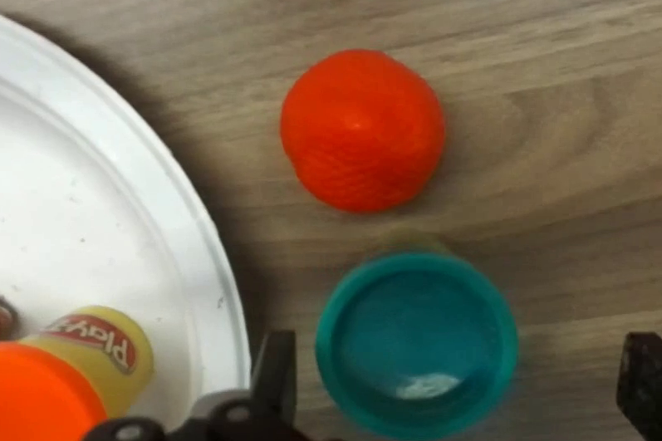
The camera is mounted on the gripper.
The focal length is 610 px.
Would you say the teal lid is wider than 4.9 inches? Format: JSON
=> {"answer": false}
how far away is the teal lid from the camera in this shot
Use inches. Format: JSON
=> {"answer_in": 6.3}
